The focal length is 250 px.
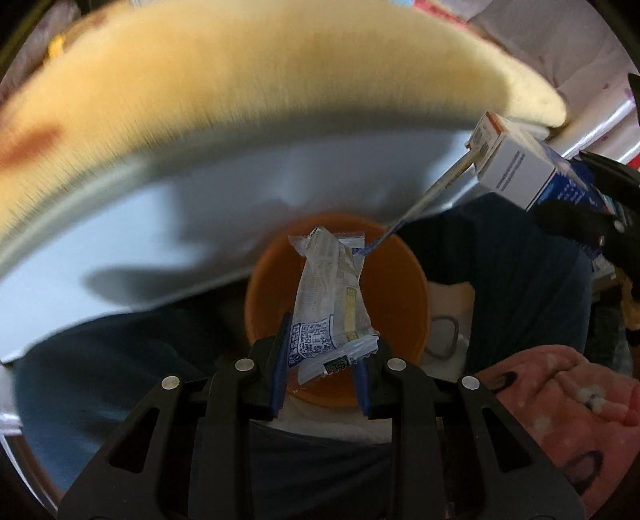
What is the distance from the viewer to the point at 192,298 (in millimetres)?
412

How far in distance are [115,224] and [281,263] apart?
8.36 inches

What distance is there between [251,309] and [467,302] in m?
0.340

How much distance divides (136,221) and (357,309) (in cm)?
19.5

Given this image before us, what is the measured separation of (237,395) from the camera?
6.3 cm

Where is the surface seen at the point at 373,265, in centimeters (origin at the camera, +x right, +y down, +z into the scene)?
(8.2, 0.9, 38.4)

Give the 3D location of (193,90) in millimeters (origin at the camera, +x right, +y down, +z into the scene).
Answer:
(-54, -71, 75)

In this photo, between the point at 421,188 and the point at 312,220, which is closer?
the point at 312,220

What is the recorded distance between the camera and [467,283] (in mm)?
369

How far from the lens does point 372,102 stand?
0.397ft

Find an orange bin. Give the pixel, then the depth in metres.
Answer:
(272, 288), 0.324 metres

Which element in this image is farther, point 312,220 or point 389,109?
point 312,220

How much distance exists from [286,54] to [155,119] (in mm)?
65

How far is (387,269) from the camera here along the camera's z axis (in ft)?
1.201

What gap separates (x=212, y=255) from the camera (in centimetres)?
31.6

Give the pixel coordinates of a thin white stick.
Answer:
(436,188)

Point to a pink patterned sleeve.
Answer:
[560,408]

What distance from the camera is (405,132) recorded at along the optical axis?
173 millimetres

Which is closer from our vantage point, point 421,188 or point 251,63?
point 251,63

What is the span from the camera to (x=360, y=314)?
0.099m
